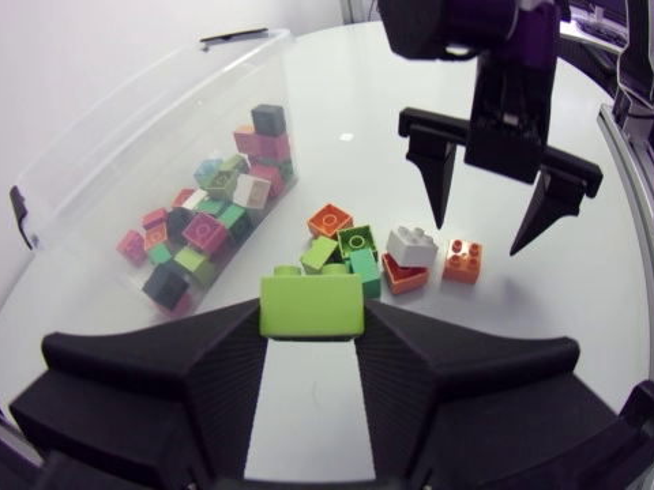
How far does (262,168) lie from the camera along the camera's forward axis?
0.299 meters

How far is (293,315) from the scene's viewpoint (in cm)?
10.0

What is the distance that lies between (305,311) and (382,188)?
10.39 inches

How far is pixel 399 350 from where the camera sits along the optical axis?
67 millimetres

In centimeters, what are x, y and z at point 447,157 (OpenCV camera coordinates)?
(9.2, -6.5, 21.5)

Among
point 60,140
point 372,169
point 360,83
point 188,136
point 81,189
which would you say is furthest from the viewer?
point 360,83

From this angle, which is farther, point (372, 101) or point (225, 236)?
point (372, 101)

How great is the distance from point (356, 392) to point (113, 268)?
0.655 ft

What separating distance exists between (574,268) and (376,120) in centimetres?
33.4

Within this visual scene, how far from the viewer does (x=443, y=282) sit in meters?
0.260

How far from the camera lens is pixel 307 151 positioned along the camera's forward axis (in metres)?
0.405

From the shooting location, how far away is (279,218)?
1.104 feet

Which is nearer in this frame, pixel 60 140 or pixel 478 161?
pixel 478 161

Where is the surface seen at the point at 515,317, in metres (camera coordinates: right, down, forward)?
(0.162, 0.065, 0.225)

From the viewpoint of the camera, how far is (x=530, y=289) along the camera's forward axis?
236 mm

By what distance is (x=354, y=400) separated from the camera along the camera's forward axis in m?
0.212

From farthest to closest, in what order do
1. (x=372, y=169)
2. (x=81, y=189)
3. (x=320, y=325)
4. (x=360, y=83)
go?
(x=360, y=83) → (x=372, y=169) → (x=81, y=189) → (x=320, y=325)

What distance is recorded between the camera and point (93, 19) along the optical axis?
0.342 meters

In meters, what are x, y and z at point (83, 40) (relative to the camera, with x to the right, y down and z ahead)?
(-0.459, -0.381, 0.347)

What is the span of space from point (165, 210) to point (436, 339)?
208mm

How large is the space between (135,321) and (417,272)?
0.289 m

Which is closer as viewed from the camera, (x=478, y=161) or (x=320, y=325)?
(x=320, y=325)

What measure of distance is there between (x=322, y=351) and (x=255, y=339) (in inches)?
6.31
